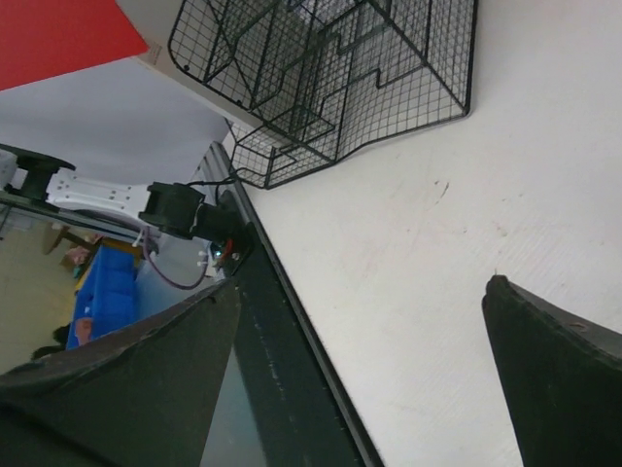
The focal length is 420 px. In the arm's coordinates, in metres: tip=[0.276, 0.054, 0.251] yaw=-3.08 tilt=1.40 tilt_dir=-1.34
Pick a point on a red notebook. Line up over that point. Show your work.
Red notebook: pixel (24, 41)
Going straight down, the gripper lands at: (581, 359)
Error right in the picture ≈ -0.274 m
Error up in the picture ≈ 0.247 m
Picture right, in the arm's axes = (cos(yaw), sin(yaw)) = (cos(-3.08), sin(-3.08)) = (-0.998, -0.062)
Picture up, in the arm's axes = (-sin(yaw), cos(yaw)) = (0.062, -0.998)
Move = error right × picture right + error up × picture up = -0.274 × (-0.998, -0.062) + 0.247 × (0.062, -0.998) = (0.289, -0.230) m
Goal = tip + move = (0.276, 0.054) + (0.289, -0.230) = (0.565, -0.176) m
Length of the move = √(0.289² + (-0.230)²) = 0.369 m
Lined up before the move (within 0.02 m)? 0.369 ≥ 0.02, so no
